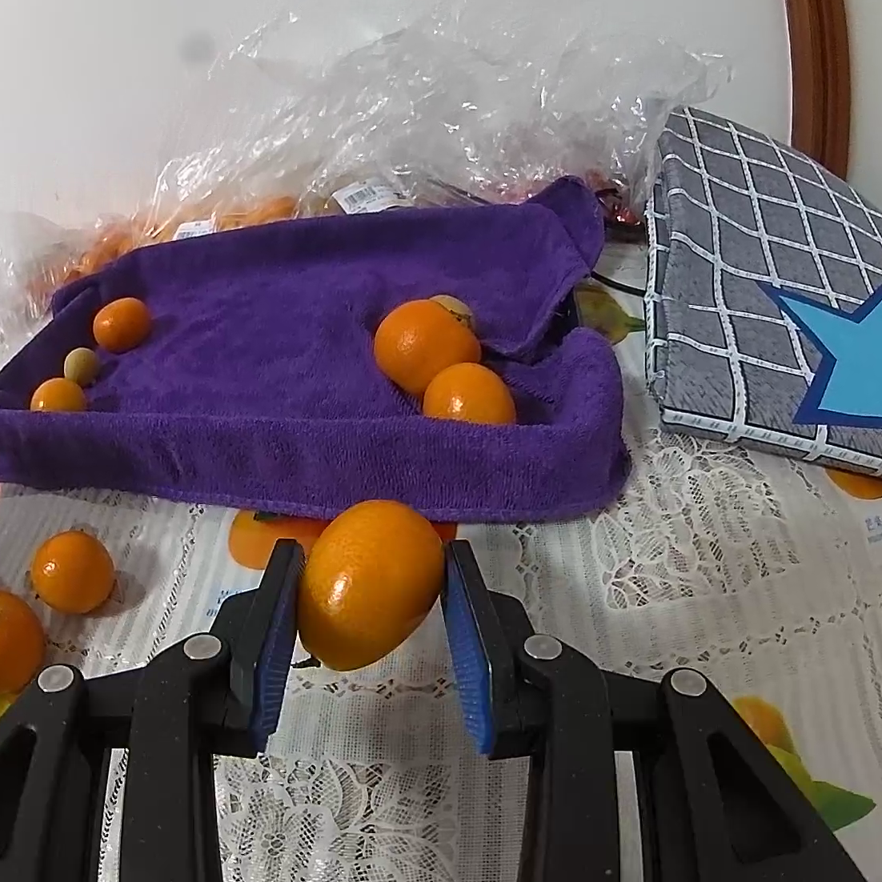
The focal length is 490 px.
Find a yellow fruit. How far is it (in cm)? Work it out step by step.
Pixel: (373, 571)
Opposite edges: (312, 549), (420, 622)
Size in pixels = sqrt((420 - 312)**2 + (622 - 549)**2) = 130 px
Real size ~ 2.9 cm
Depth = focal length * real size / size in pixels = 490 * 2.9 / 130 = 10.9 cm
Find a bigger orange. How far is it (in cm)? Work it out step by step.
Pixel: (418, 341)
Opposite edges: (379, 367), (459, 321)
Size in pixels = sqrt((459 - 379)**2 + (367 - 321)**2) = 92 px
Real size ~ 3.6 cm
Depth = focal length * real size / size in pixels = 490 * 3.6 / 92 = 19.2 cm
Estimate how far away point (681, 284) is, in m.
0.209
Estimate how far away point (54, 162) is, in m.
0.444
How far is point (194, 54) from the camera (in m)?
0.369
